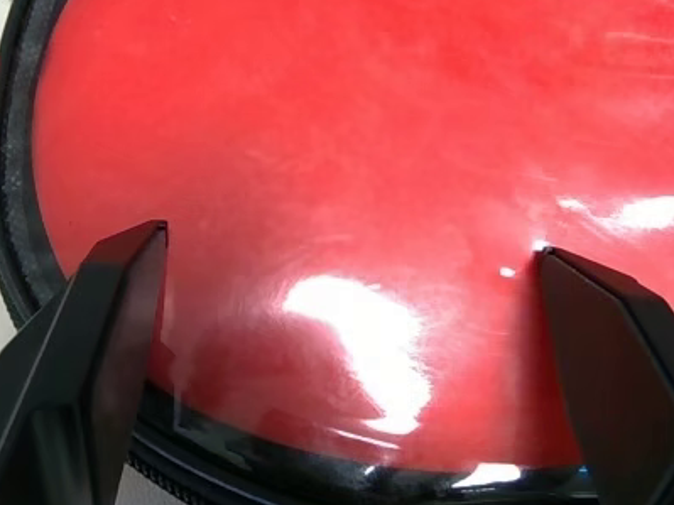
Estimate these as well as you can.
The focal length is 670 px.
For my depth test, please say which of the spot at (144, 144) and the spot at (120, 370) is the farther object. The spot at (144, 144).
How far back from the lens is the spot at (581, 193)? 0.144 meters.
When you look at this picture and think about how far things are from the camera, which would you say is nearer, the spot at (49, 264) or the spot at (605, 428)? The spot at (605, 428).
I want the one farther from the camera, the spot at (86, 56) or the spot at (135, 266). The spot at (86, 56).
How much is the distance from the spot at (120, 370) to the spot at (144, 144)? 0.057 meters.
